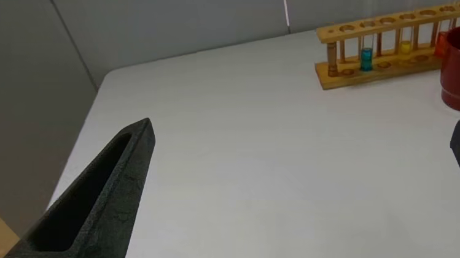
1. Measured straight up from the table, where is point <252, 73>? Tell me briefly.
Its height is 0.0 cm.
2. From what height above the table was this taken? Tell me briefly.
The camera is at 35.0 cm.
